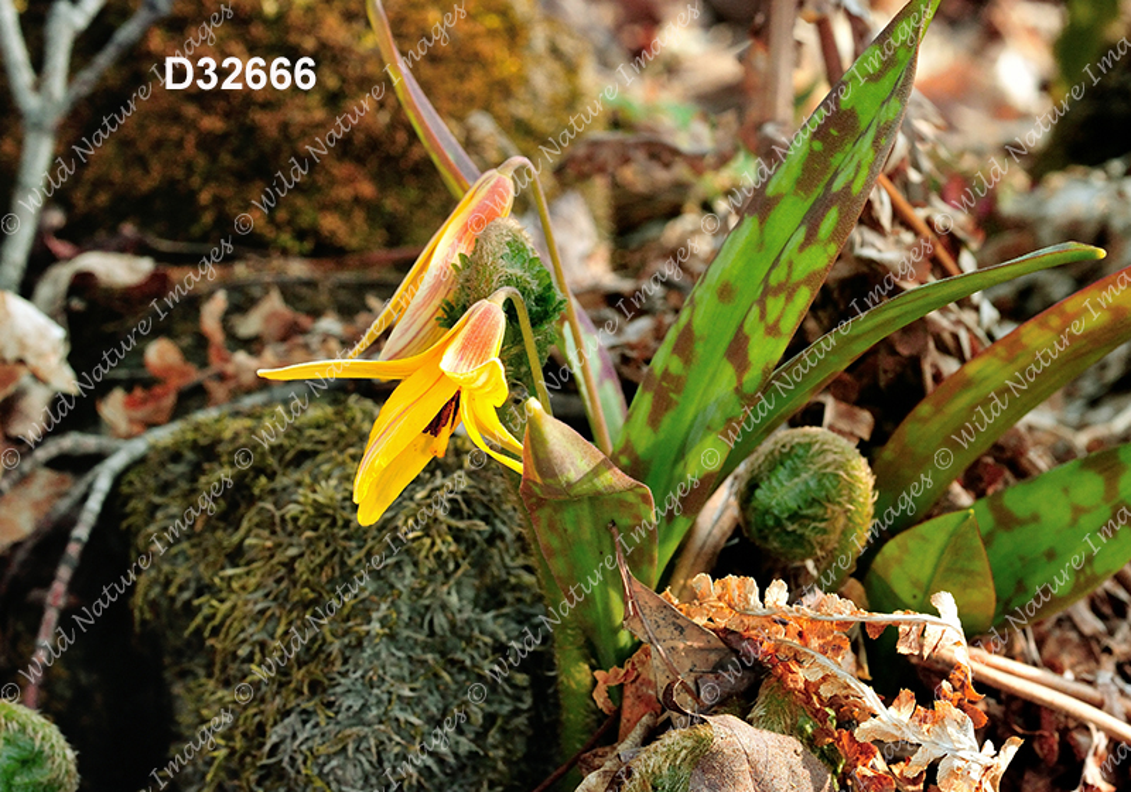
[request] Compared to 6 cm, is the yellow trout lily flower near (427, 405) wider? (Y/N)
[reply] N
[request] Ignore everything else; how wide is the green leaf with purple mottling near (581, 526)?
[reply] 1.8 cm
